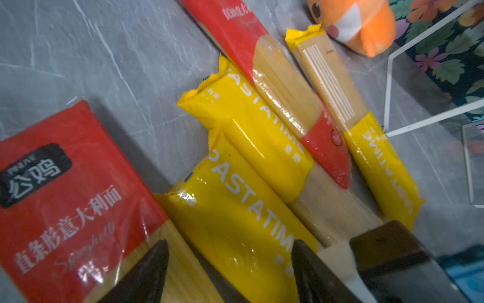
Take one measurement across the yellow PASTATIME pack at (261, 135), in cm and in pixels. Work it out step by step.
True size: about 14.3 cm
Edge pixels: (202, 82), (306, 176)
Size in the image = sqrt((306 - 202)^2 + (176 - 82)^2) = 140 px
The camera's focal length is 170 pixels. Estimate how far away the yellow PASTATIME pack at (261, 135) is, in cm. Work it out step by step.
Distance = focal length * true size / size in the image = 170 * 14.3 / 140 = 17.4 cm
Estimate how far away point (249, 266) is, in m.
0.147
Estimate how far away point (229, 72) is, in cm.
17.9
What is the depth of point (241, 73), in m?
0.190
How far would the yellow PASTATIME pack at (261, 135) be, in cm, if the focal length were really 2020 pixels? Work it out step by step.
Distance = focal length * true size / size in the image = 2020 * 14.3 / 140 = 206.3 cm
